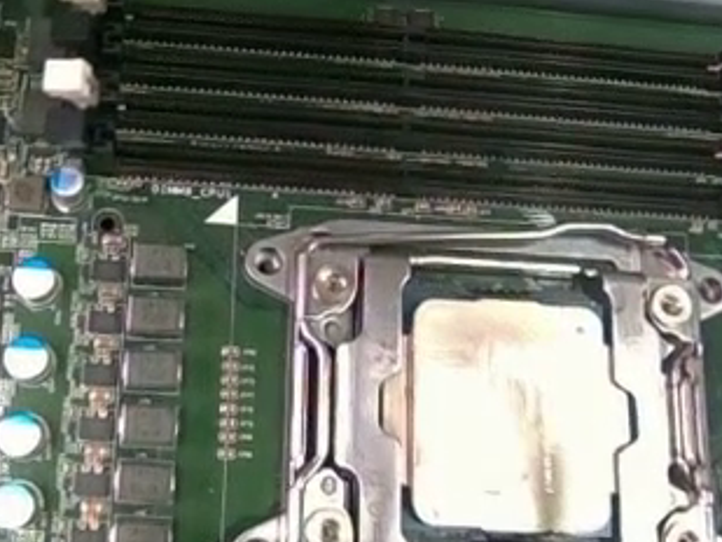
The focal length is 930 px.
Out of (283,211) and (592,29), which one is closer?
(283,211)

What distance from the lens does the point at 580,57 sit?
209 millimetres

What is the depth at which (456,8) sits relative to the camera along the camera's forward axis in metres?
0.209

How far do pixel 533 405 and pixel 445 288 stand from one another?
0.093 ft

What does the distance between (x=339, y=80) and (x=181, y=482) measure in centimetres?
8.8

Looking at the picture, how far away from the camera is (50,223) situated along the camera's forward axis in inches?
7.10

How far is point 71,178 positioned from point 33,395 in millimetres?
42

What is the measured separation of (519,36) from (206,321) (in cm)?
9.5

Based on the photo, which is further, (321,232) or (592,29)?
(592,29)

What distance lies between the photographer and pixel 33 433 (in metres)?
0.163

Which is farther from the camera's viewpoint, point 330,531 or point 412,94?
point 412,94

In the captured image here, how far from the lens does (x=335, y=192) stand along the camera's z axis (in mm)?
194

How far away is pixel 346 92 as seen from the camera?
19.6cm

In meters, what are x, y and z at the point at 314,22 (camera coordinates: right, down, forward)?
(-0.010, -0.053, 0.198)

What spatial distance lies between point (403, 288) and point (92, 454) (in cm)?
6.9

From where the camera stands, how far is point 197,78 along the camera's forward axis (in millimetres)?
189

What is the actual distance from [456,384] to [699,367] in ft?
0.169

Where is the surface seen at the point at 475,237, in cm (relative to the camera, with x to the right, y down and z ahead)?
(2.3, -0.7, 19.4)

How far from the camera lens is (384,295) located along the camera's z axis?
185 millimetres

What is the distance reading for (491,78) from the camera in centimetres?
20.3

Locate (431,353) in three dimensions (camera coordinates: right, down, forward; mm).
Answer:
(13, 16, 183)
